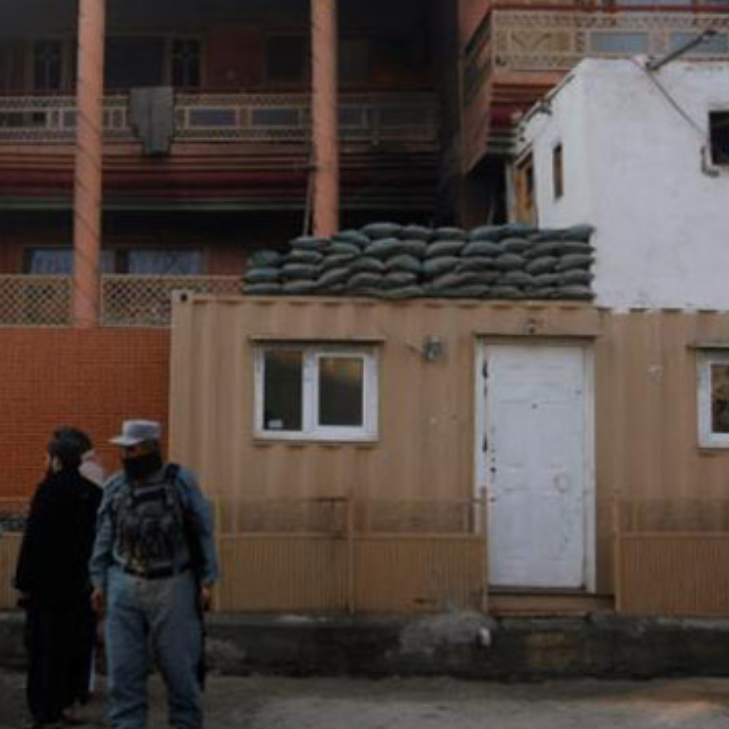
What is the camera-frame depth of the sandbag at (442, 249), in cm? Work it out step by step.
Opposite edges: (425, 250), (463, 246)
Physical span across the view: about 34.4 cm
Apparent span = sqrt((463 - 425)^2 + (250 - 246)^2) = 38 px
Focal length: about 1020 px
Depth = focal length * physical span / apparent span = 1020 * 34.4 / 38 = 923.4 cm
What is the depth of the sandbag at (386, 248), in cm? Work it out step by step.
Opposite edges: (365, 249), (402, 249)
Physical span across the view: about 33.0 cm
Apparent span = 402 - 365 = 37 px
Depth = focal length * physical span / apparent span = 1020 * 33.0 / 37 = 909.7 cm
